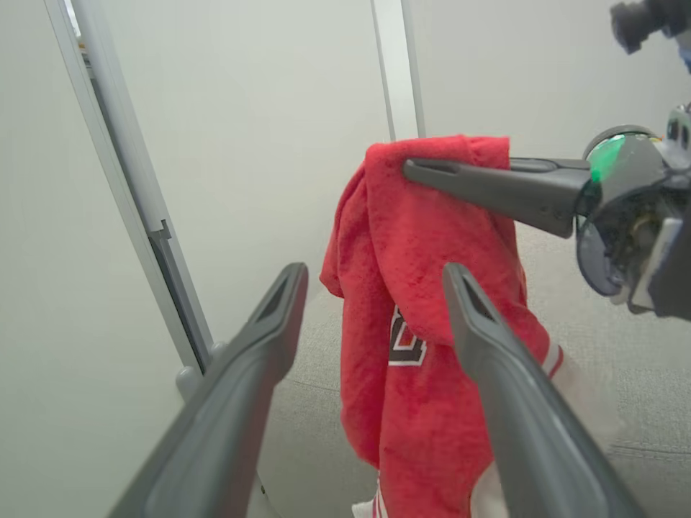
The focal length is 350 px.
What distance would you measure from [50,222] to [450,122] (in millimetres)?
1116

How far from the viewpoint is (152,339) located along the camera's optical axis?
2.076 ft

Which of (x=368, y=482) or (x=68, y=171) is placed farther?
(x=68, y=171)

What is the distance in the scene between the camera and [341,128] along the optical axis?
1117 mm

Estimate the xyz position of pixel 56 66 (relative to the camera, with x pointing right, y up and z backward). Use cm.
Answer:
(-39.8, 26.5, -50.0)

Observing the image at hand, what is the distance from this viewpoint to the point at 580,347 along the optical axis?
31.7 cm

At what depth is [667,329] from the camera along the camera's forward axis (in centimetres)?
31.1

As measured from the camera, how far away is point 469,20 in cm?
101.5

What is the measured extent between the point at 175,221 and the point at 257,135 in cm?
28.5

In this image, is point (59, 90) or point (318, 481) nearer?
point (318, 481)

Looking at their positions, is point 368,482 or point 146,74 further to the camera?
point 146,74

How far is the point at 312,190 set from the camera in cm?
100.3

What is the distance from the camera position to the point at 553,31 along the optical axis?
0.90m

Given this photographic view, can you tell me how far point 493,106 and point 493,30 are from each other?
0.22 metres

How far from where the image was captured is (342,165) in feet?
3.71

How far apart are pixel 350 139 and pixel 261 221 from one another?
1.629ft

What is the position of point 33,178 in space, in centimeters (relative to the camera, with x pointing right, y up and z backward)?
(-40.8, 10.6, -48.7)
